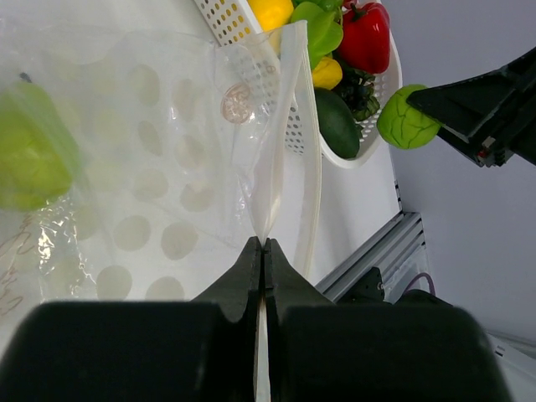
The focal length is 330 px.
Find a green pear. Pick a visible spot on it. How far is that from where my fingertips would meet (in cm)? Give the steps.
Where the fingertips would meet: at (265, 246), depth ≈ 14.9 cm
Green pear: at (38, 146), depth ≈ 24.2 cm
Ahead = object depth - fingertip depth = 24.2 - 14.9 = 9.3 cm
Right of the fingertips ≈ -17.2 cm
Down from the fingertips ≈ -6.3 cm
Straight-line distance = √(ahead² + right² + down²) = √(9.3² + (-17.2)² + (-6.3)²) = 20.5 cm
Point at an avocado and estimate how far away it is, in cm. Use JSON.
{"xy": [339, 129], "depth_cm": 37.4}
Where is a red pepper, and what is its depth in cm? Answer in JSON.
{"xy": [363, 49], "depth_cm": 42.8}
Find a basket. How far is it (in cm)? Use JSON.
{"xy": [231, 20], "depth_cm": 32.6}
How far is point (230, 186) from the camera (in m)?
0.338
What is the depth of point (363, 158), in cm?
42.4
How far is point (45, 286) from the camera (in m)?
0.268
